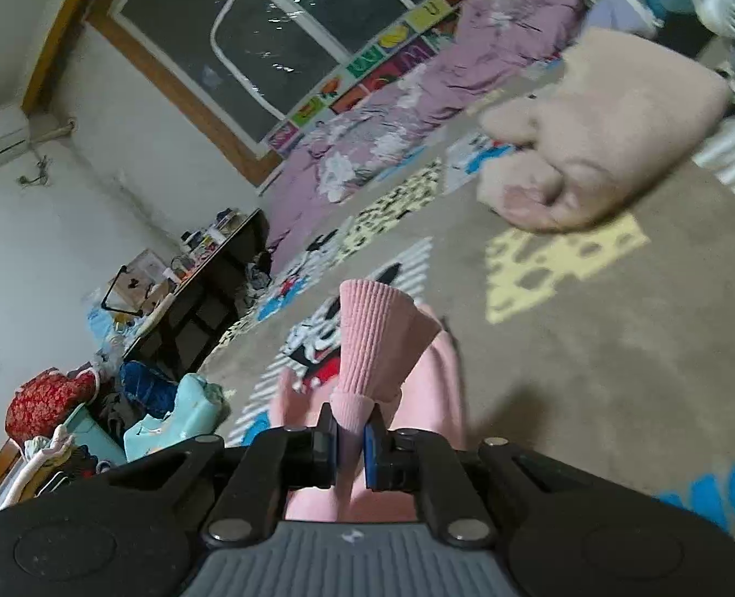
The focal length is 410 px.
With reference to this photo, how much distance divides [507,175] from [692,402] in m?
0.303

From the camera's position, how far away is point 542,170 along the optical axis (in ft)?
1.049

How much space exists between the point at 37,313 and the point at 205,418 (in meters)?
1.586

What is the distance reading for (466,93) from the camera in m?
1.164

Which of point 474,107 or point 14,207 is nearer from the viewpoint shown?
point 474,107

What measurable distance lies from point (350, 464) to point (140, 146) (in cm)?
240.7

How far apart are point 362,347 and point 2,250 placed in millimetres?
2203

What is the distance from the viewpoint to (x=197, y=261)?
6.211 feet

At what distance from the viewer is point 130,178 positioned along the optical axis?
206.9cm

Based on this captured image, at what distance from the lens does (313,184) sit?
1531mm

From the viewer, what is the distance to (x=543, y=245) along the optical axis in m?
0.327

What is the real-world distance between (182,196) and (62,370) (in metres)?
1.153

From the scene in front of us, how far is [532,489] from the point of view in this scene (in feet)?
0.214

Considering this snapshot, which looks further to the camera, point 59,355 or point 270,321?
point 59,355

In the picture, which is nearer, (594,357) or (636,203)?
(594,357)

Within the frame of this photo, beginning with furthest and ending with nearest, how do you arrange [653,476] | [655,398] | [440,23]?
[440,23], [655,398], [653,476]

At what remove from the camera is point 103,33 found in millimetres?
1532

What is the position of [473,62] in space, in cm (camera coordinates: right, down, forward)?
(36.0, -79.3, 117.1)

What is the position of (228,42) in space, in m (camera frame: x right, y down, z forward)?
(-0.626, -1.202, 1.544)

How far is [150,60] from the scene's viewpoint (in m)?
1.653

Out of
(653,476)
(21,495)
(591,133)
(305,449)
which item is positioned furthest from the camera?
(21,495)

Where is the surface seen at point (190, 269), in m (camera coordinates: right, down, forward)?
(-0.920, -0.156, 1.974)

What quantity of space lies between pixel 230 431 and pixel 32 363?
1.525 m
